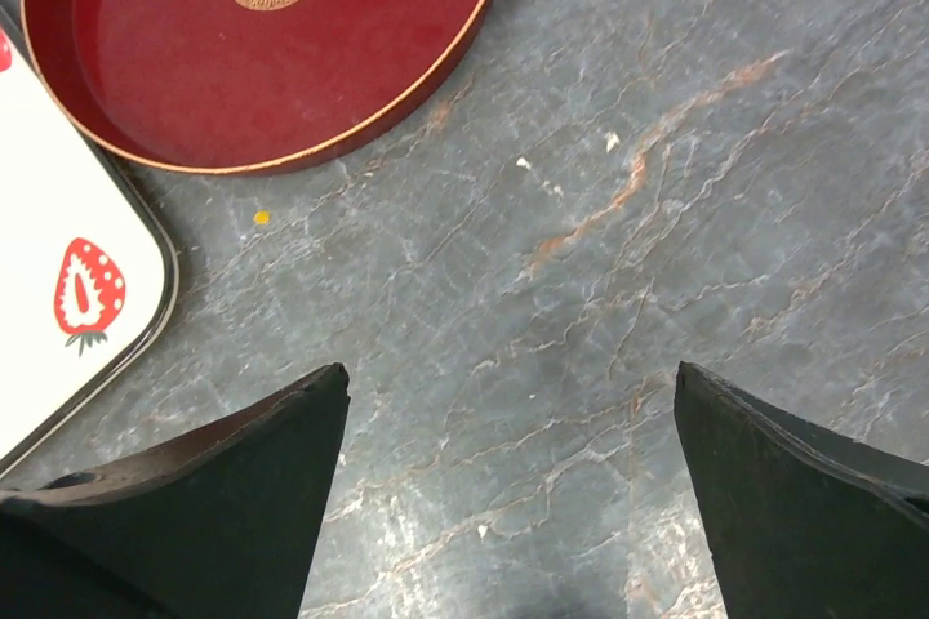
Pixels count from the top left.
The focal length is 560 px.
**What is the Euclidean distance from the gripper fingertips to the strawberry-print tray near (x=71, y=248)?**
My estimate: 0.317 m.

